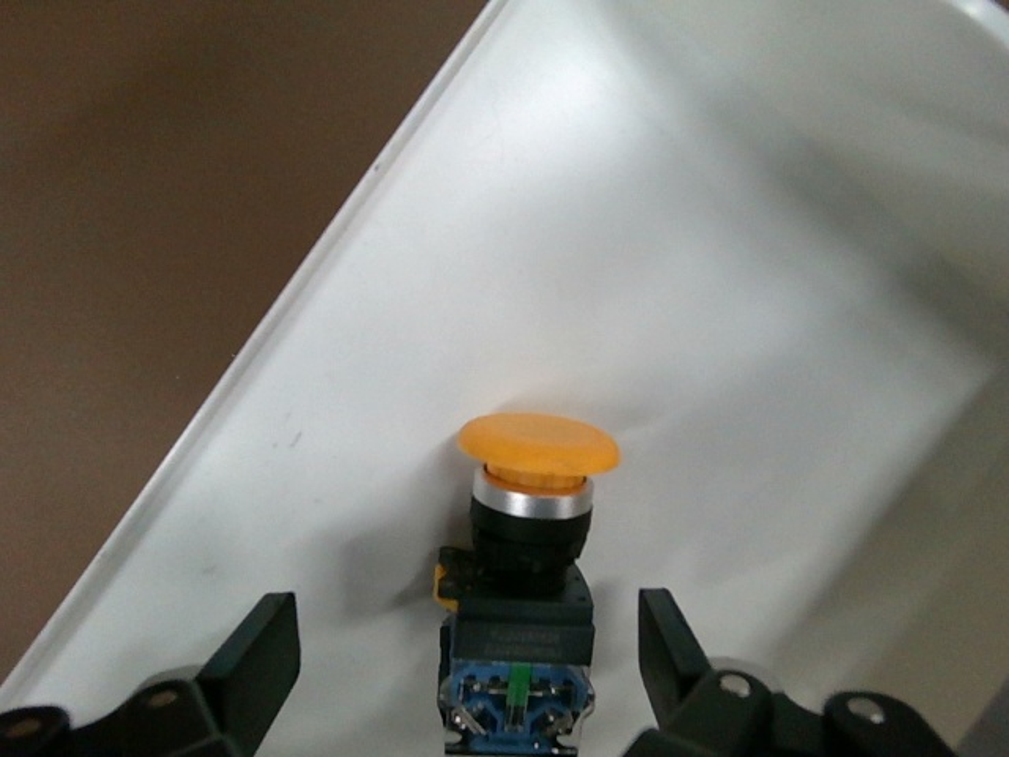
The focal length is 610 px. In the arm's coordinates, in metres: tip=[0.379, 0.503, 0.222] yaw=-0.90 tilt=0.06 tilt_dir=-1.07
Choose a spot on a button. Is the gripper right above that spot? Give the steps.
Button: pixel (527, 582)
Spot straight below the gripper: (468, 603)
Gap right in the picture ~ 0.014 m
Gap up in the picture ~ 0.016 m
Picture right, in the arm's axes = (cos(yaw), sin(yaw)) = (cos(-0.90), sin(-0.90)) = (0.622, -0.783)
Picture up, in the arm's axes = (-sin(yaw), cos(yaw)) = (0.783, 0.622)
Move = gap right * picture right + gap up * picture up = 0.014 * (0.622, -0.783) + 0.016 * (0.783, 0.622) = (0.021, -0.001) m
New position = tip + move = (0.379, 0.503) + (0.021, -0.001) = (0.400, 0.502) m
Distance to move = sqrt(0.021**2 + (-0.001)**2) = 0.021 m
Lined up (within 0.02 m)? 0.021 >= 0.02, so no
